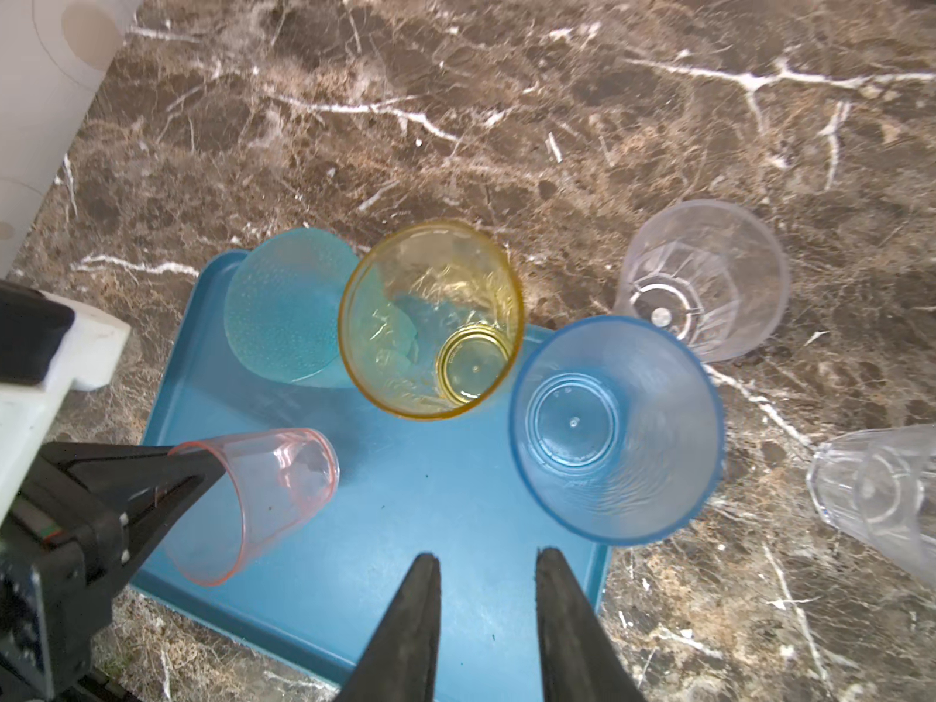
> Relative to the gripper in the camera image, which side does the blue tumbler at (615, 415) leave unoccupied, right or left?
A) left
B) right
A) left
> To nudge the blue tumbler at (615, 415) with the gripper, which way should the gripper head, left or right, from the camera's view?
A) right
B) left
A) right
